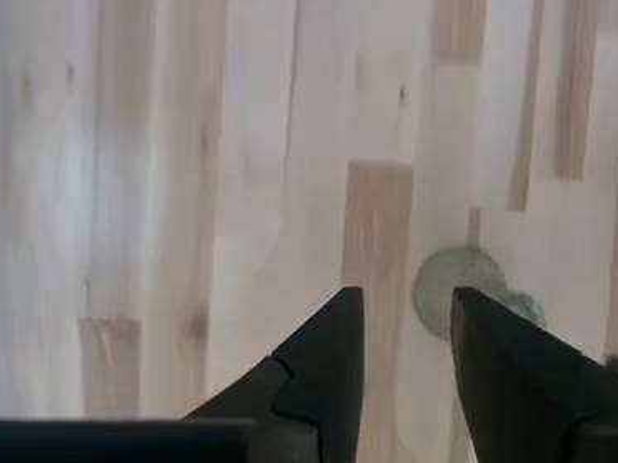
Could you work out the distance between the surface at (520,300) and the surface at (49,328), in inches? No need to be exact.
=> Approx. 14 in.
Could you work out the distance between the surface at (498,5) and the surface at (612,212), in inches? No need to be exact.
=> Approx. 7 in.
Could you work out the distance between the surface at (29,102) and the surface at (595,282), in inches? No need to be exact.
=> Approx. 17 in.
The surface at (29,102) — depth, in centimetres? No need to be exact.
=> Approx. 38 cm.
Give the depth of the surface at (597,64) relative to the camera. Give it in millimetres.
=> Approx. 392 mm.
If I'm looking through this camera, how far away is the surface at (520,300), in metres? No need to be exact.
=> Approx. 0.41 m.
